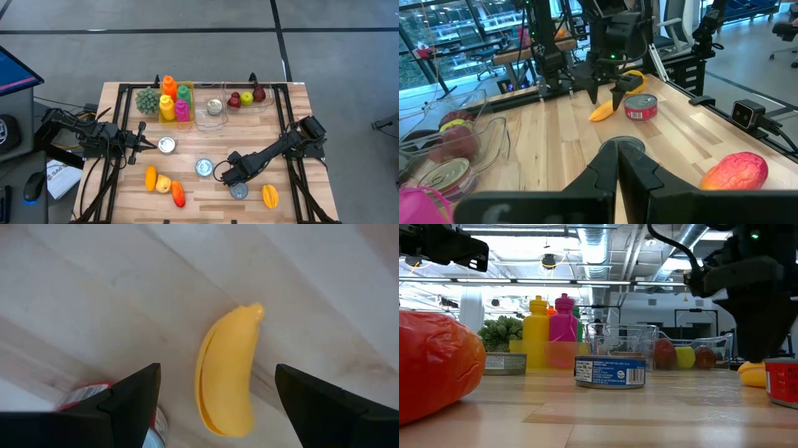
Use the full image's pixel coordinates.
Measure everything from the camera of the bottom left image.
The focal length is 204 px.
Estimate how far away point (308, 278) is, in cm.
13.8
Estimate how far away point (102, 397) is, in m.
0.067
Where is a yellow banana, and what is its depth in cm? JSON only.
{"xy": [227, 373], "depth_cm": 12.3}
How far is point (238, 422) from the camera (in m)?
0.133
